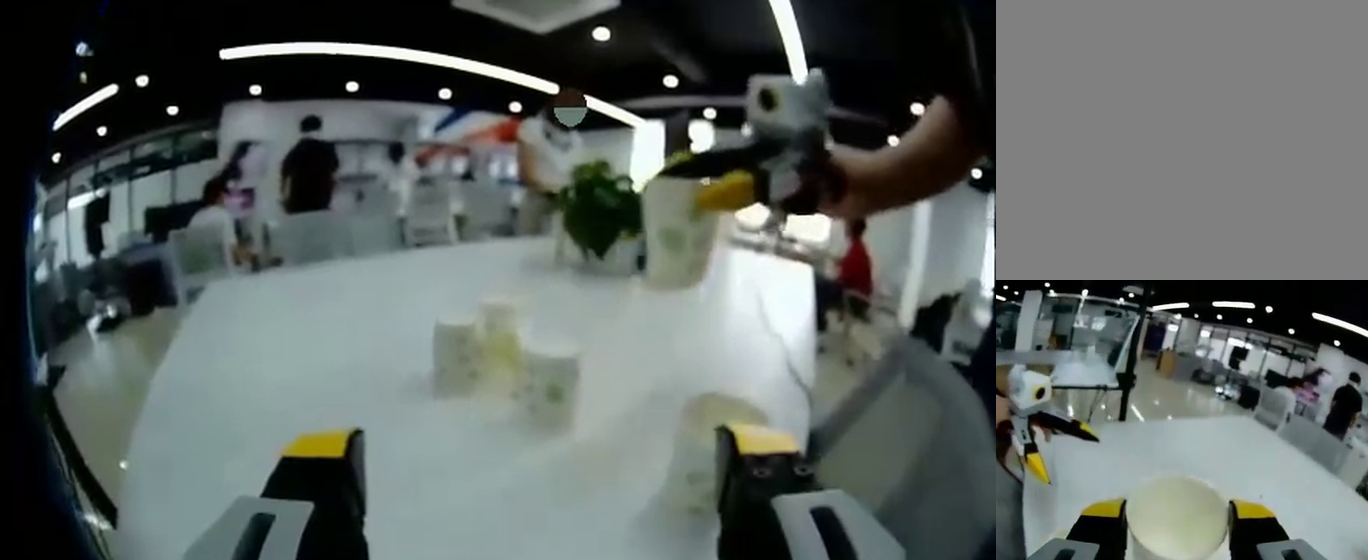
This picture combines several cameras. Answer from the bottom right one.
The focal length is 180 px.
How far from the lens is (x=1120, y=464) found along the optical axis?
463mm

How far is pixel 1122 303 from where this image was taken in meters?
5.026

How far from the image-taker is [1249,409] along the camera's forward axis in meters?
4.430

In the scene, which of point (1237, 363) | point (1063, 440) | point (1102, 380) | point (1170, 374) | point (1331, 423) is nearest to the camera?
point (1063, 440)

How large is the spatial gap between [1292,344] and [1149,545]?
6.074 m

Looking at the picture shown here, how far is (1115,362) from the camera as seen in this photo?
56.3cm

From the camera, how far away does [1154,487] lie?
11.5 centimetres

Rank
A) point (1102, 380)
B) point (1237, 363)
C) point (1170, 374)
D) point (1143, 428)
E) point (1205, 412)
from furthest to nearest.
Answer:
point (1170, 374), point (1237, 363), point (1205, 412), point (1143, 428), point (1102, 380)

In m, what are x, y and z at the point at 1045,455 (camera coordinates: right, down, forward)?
(-0.363, 0.095, 0.385)

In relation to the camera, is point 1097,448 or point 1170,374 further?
point 1170,374

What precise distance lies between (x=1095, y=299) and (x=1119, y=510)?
6689mm

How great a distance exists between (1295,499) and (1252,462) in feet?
0.732

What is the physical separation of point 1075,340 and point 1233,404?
17.781 ft

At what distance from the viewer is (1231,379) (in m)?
5.498

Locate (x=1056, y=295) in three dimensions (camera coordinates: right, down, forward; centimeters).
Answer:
(-414.0, -417.8, 394.8)

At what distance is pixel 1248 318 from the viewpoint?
16.136 ft

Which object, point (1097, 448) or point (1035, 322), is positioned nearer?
point (1097, 448)

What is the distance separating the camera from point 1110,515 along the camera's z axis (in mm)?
78

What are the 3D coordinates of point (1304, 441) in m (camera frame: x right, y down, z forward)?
(0.716, 0.124, 0.897)

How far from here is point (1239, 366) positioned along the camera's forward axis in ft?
15.359

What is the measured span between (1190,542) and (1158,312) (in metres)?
6.601

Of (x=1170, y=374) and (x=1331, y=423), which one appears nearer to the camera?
(x=1331, y=423)

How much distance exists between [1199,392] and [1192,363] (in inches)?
43.71
